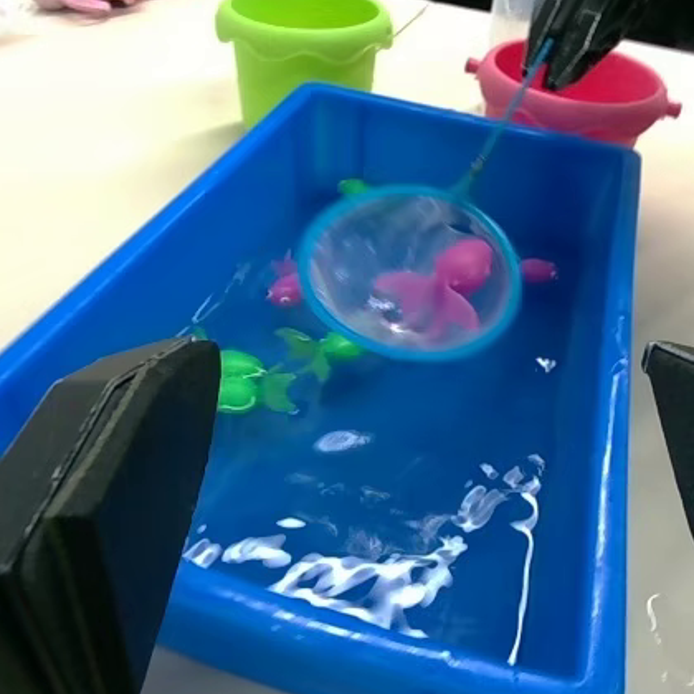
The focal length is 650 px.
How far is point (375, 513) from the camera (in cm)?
23.7
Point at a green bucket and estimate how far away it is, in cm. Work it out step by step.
Pixel: (301, 32)
Edges: (237, 60), (387, 15)
Apparent span = √((387 - 237)² + (60 - 15)²) = 157 px
Actual span ≈ 10.2 cm
Depth = focal length × actual span / apparent span = 650 × 10.2 / 157 = 42.2 cm
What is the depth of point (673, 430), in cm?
9.4
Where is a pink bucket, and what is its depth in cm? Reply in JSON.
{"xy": [602, 114], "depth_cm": 33.7}
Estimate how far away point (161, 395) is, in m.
0.07
